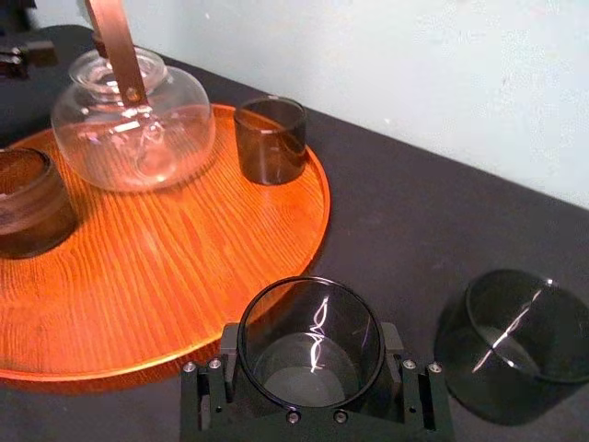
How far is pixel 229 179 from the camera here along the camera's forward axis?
351 mm

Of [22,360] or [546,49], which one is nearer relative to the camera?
[22,360]

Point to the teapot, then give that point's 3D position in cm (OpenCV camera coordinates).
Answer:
[130, 129], at (-13.4, -7.8, 29.0)

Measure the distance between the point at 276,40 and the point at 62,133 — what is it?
28.2 cm

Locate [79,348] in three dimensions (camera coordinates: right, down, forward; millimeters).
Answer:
(-135, 76, 223)

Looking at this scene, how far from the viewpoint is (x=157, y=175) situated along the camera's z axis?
313 mm

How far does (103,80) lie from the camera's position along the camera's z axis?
0.971 feet

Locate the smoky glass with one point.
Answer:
[310, 343]

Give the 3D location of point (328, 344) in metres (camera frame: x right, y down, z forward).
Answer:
(0.017, 0.063, 0.192)

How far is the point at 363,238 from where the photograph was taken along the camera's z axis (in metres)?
0.30

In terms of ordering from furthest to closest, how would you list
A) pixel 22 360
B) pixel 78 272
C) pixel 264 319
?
1. pixel 78 272
2. pixel 22 360
3. pixel 264 319

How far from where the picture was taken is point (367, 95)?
421 millimetres

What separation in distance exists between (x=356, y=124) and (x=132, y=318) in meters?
0.34

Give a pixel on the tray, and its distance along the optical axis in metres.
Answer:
(183, 266), 0.272 metres

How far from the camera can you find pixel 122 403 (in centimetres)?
20.4

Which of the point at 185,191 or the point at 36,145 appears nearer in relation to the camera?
the point at 185,191

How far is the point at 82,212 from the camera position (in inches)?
12.40

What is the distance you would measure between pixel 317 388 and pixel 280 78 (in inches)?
16.42

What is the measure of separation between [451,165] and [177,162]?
0.899 feet

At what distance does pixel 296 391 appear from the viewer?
0.18m
